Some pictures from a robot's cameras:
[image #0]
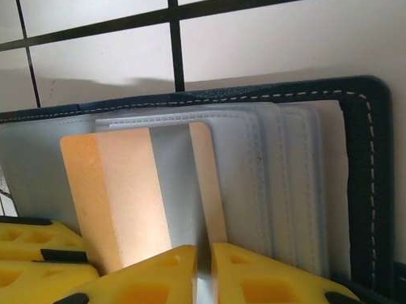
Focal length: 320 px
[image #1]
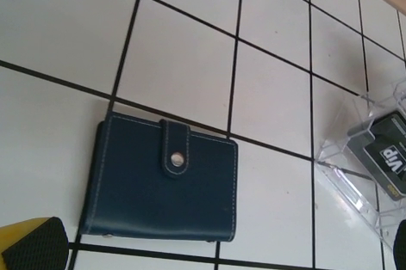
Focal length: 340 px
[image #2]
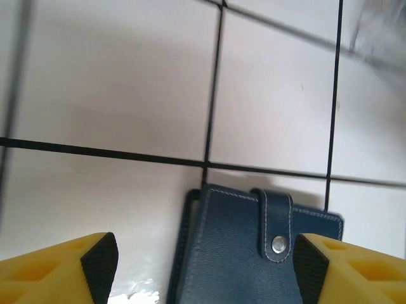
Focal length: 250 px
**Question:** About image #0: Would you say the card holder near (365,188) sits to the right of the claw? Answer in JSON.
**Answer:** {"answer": true}

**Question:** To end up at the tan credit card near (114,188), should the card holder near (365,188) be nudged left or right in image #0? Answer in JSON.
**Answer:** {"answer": "left"}

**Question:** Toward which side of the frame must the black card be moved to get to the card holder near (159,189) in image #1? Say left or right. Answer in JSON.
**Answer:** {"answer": "left"}

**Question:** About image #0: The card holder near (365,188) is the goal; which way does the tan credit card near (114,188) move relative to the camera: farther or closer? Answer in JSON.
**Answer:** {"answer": "closer"}

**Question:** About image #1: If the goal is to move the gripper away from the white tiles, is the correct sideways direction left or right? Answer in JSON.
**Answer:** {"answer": "right"}

